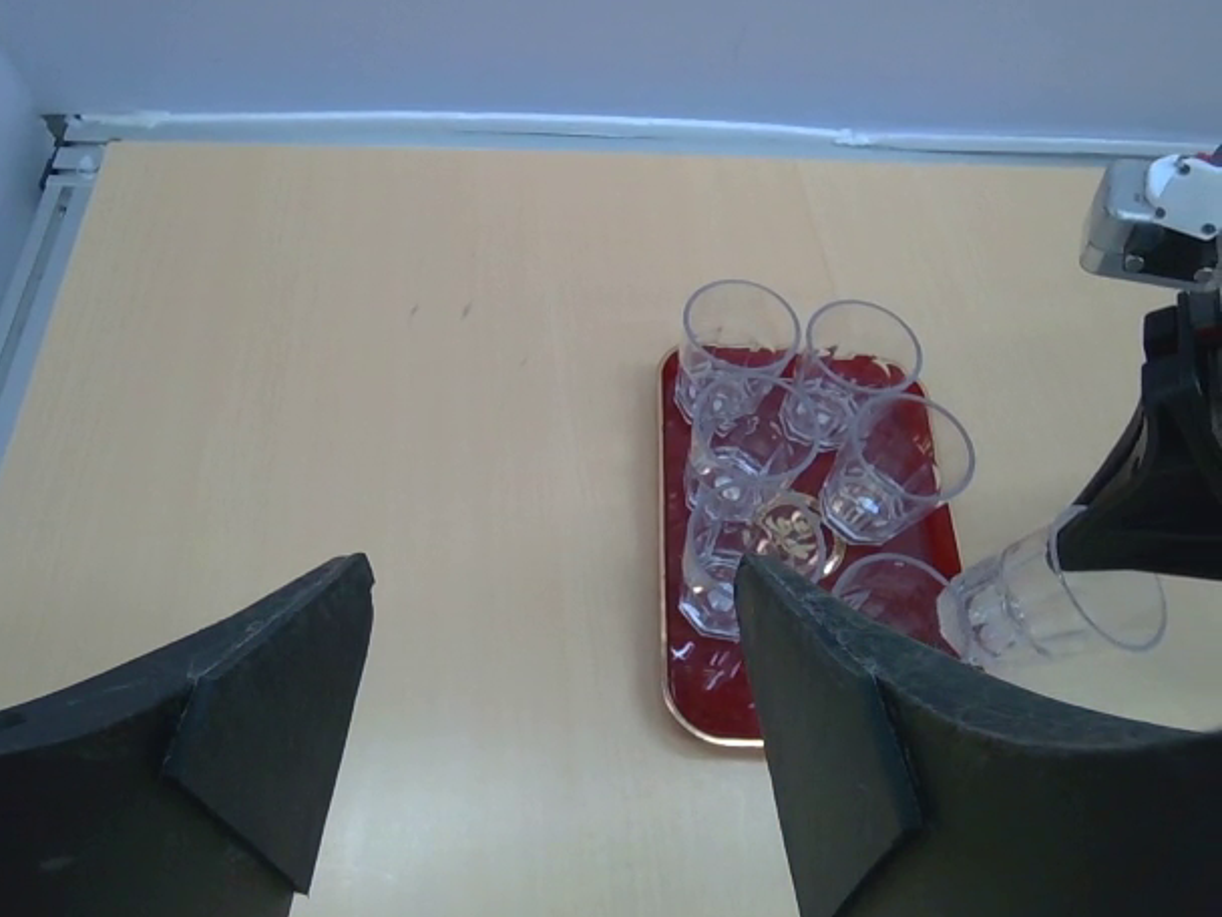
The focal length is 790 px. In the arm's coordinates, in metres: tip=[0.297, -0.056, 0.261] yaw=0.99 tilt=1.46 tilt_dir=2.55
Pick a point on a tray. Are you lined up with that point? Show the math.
Tray: pixel (706, 682)
Going straight down, the gripper lands at: (527, 810)
Offset right in the picture ~ 0.086 m
Offset up in the picture ~ 0.059 m
Picture right, in the arm's axes = (cos(yaw), sin(yaw)) = (cos(0.99), sin(0.99)) = (0.549, 0.836)
Picture up, in the arm's axes = (-sin(yaw), cos(yaw)) = (-0.836, 0.549)
Move = offset right * picture right + offset up * picture up = 0.086 * (0.549, 0.836) + 0.059 * (-0.836, 0.549) = (-0.002, 0.104) m
New position = tip + move = (0.297, -0.056) + (-0.002, 0.104) = (0.295, 0.048) m
Length of the move = sqrt((-0.002)**2 + 0.104**2) = 0.104 m
Lined up (within 0.02 m)? 0.104 >= 0.02, so no
